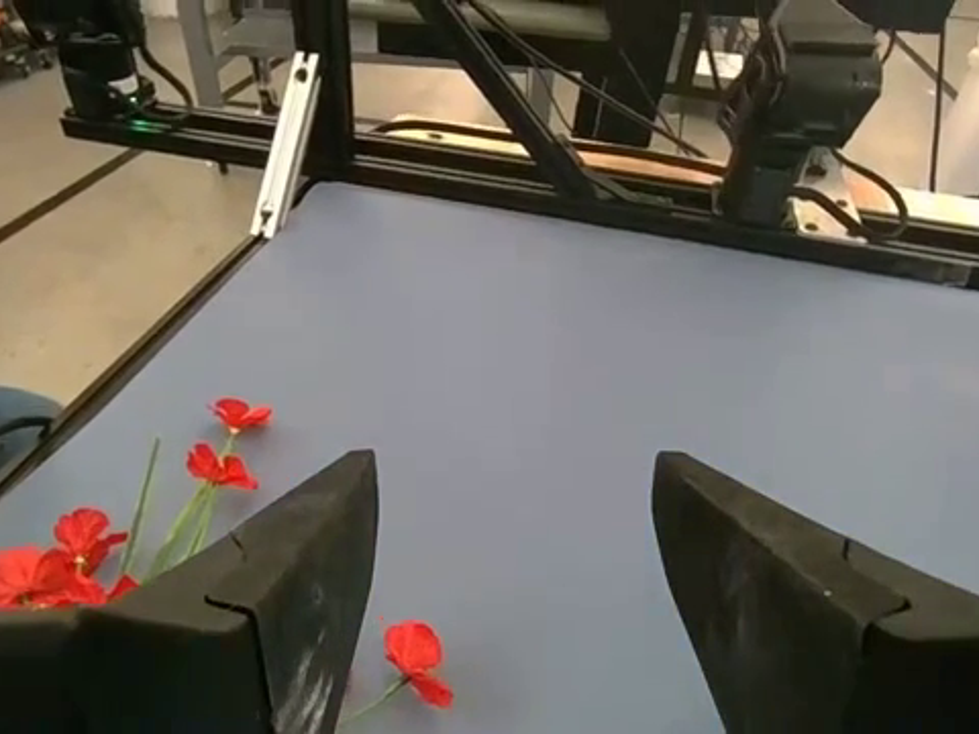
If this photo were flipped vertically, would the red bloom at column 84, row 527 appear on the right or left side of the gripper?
left
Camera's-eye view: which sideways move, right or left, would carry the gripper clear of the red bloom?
right
